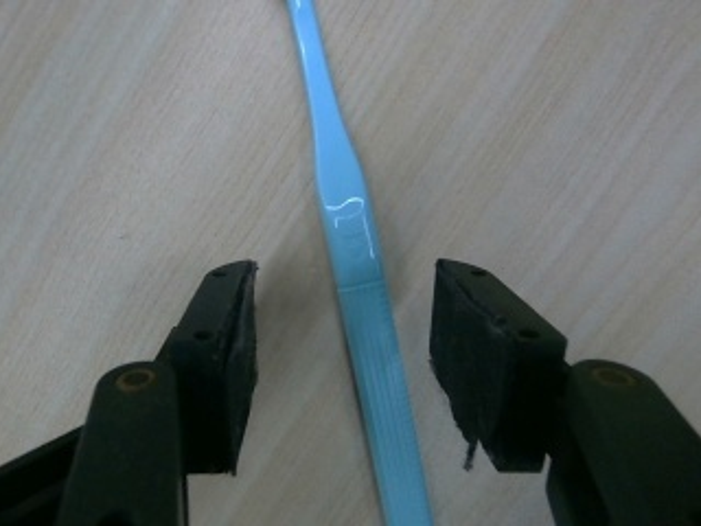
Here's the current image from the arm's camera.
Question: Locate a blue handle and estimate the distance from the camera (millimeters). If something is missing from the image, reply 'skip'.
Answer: column 358, row 272, 122 millimeters

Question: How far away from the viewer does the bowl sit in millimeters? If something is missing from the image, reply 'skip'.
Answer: skip

